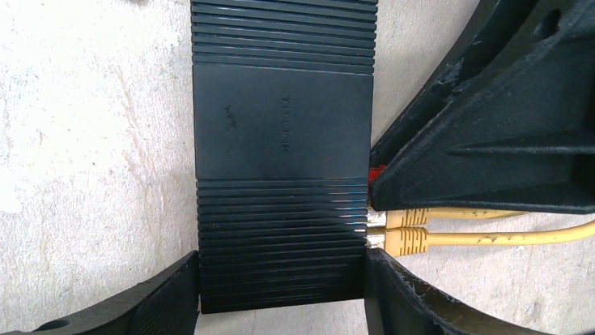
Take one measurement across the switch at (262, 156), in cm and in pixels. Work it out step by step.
Physical span ~ 6.2 cm
Edges: (195, 156), (368, 156)
Apparent span = 368 - 195 = 173 px
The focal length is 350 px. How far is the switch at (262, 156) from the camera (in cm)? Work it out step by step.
Depth = focal length * physical span / apparent span = 350 * 6.2 / 173 = 12.5 cm
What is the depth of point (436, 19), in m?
0.163
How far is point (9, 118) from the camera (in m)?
0.122
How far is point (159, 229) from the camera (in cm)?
14.4
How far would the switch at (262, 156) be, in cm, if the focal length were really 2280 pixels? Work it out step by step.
Depth = focal length * physical span / apparent span = 2280 * 6.2 / 173 = 81.7 cm
